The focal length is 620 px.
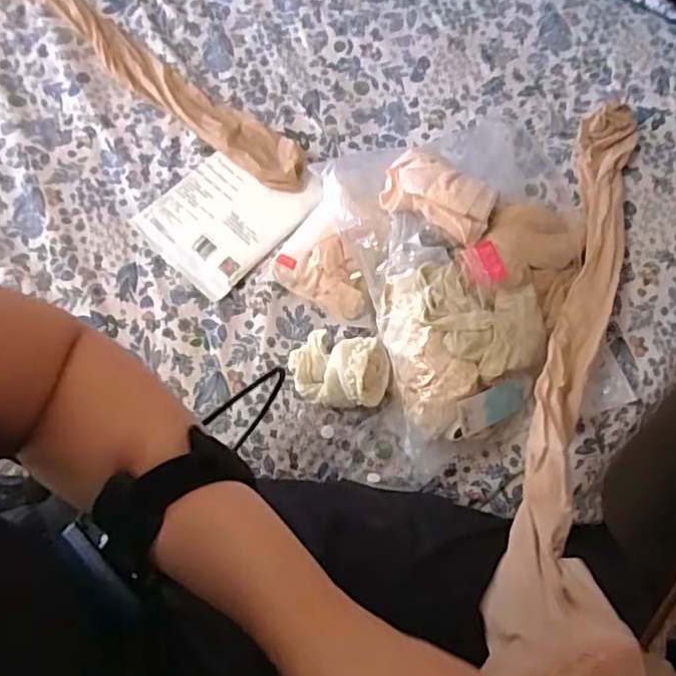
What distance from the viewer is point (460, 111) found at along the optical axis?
688mm

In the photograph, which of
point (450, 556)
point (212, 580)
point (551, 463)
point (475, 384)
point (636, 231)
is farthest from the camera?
point (636, 231)

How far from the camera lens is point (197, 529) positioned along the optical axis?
11.21 inches

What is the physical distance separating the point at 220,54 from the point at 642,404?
0.623 metres

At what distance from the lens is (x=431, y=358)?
1.715 feet

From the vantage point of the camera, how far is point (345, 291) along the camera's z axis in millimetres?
580

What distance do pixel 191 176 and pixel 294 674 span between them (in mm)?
545

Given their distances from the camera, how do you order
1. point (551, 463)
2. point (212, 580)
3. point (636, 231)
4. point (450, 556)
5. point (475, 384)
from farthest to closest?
point (636, 231) > point (475, 384) > point (450, 556) > point (551, 463) > point (212, 580)

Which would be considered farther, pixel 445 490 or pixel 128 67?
pixel 128 67

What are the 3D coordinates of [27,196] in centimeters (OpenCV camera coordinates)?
(-32.2, -14.9, 70.8)

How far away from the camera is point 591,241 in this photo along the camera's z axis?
593 millimetres

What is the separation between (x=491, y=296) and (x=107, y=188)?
0.433 metres

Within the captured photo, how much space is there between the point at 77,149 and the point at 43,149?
35mm

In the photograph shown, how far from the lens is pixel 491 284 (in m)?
0.538

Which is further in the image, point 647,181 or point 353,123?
point 353,123

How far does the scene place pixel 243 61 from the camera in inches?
29.54

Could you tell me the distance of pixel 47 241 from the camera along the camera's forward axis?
68.2cm

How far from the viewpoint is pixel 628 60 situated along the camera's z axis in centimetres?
69.1

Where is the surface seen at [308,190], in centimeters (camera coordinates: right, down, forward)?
(-2.6, -15.2, 65.4)

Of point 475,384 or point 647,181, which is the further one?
point 647,181

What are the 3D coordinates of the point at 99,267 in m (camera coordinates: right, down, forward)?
(-0.236, -0.070, 0.666)

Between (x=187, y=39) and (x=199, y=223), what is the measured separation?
26.9 centimetres

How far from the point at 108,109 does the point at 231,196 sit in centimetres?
19.6
